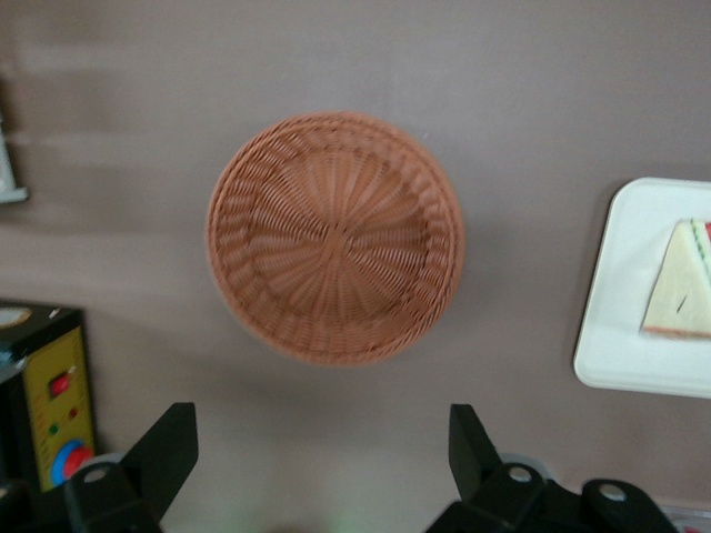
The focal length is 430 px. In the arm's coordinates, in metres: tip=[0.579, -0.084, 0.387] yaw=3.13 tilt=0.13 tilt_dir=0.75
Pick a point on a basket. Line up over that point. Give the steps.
Basket: at (337, 228)
Spot straight below the gripper: (374, 238)
Error right in the picture ≈ -0.045 m
Error up in the picture ≈ 0.012 m
Picture right, in the arm's axes = (cos(yaw), sin(yaw)) = (cos(3.13), sin(3.13)) = (-1.000, 0.012)
Picture up, in the arm's axes = (-sin(yaw), cos(yaw)) = (-0.012, -1.000)
Move = error right × picture right + error up × picture up = -0.045 × (-1.000, 0.012) + 0.012 × (-0.012, -1.000) = (0.045, -0.013) m
Goal = tip + move = (0.579, -0.084) + (0.045, -0.013) = (0.624, -0.097) m
Length of the move = √(0.045² + (-0.013)²) = 0.047 m
Lined up before moving (within 0.02 m)? 0.047 ≥ 0.02, so no
